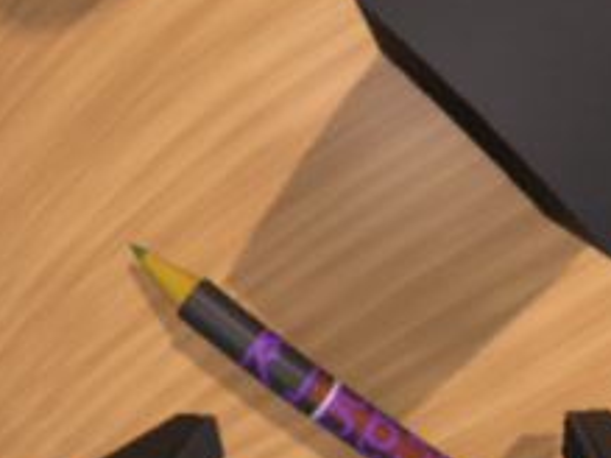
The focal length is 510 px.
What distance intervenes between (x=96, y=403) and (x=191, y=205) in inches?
2.38

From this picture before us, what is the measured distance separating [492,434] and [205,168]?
0.084 meters

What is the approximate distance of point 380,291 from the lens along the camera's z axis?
0.101m

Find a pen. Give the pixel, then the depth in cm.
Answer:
[341,406], 9.8 cm

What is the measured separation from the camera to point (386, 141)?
9.6 centimetres

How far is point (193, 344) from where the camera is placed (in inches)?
4.44

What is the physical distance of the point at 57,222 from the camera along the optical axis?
11.6cm

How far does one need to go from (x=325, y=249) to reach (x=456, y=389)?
40 mm

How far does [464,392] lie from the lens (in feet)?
0.331

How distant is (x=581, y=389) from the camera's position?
3.74 inches

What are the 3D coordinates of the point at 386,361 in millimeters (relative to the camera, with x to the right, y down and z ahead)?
(16, 28, 103)

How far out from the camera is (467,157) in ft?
0.306

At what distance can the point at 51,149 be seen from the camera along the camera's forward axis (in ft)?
0.372

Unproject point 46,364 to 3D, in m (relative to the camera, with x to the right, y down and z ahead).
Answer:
(-0.072, 0.034, 0.125)
